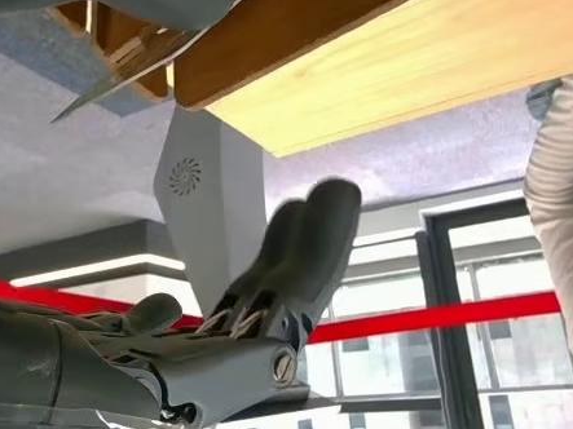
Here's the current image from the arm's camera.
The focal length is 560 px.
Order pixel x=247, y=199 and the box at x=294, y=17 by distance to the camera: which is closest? box at x=294, y=17
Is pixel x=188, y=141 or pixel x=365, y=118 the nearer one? pixel x=365, y=118
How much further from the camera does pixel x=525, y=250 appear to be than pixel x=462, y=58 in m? 3.10
